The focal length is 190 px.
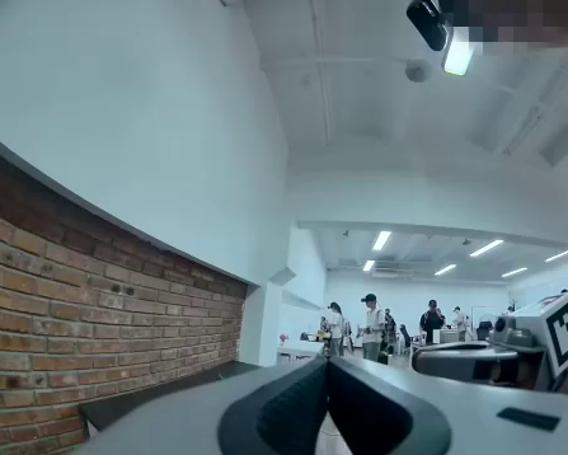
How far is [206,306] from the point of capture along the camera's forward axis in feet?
3.835

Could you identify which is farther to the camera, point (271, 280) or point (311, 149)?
point (311, 149)

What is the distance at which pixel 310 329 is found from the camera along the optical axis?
14.482 ft

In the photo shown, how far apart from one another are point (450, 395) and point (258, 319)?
1.686 metres

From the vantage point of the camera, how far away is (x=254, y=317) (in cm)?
155.2

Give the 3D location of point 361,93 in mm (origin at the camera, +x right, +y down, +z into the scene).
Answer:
(722, -1415, 1723)

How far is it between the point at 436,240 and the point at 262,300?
4.024 m

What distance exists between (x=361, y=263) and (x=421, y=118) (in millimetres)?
3972

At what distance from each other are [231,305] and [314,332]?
159.36 inches

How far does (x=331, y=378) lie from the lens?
8.1cm

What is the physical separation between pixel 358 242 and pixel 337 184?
8.852 ft

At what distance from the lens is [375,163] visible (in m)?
2.031

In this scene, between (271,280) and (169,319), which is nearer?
(169,319)

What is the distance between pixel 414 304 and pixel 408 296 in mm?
267

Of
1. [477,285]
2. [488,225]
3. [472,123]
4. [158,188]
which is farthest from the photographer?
[477,285]

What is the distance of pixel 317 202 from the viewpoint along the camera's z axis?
2.001 meters

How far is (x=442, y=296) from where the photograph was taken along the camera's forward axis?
3631mm

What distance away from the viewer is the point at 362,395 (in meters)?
0.058

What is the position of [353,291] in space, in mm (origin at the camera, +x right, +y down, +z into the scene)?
(1854, 1712, 4698)

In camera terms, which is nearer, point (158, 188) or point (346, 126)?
point (158, 188)

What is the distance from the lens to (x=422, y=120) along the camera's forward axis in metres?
1.744

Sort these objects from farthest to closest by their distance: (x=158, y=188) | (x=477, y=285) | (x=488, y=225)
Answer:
1. (x=477, y=285)
2. (x=488, y=225)
3. (x=158, y=188)

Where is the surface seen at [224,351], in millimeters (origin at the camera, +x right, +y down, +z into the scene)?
(-488, 908, 1266)
